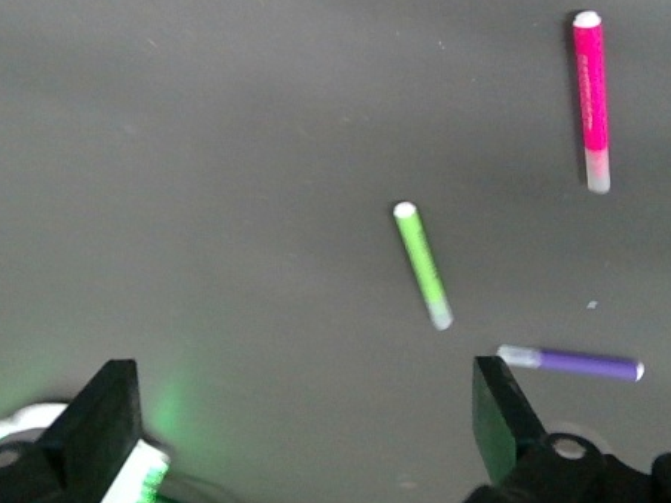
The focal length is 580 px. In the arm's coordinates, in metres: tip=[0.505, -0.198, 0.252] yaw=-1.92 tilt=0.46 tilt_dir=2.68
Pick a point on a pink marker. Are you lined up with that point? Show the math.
Pink marker: pixel (588, 31)
Where the gripper would land: (348, 71)
Offset right in the image ≈ 0.149 m
Offset up in the image ≈ 0.030 m
Image right, in the arm's axes = (cos(yaw), sin(yaw)) = (cos(-1.92), sin(-1.92)) = (-0.342, -0.940)
Image up, in the arm's axes = (-sin(yaw), cos(yaw)) = (0.940, -0.342)
Move = offset right × image right + offset up × image up = 0.149 × (-0.342, -0.940) + 0.030 × (0.940, -0.342) = (-0.023, -0.150) m
Target = tip + move = (0.505, -0.198) + (-0.023, -0.150) = (0.482, -0.348) m
Distance to move = √((-0.023)² + (-0.150)²) = 0.152 m
Lined up (within 0.02 m)? 0.152 ≥ 0.02, so no
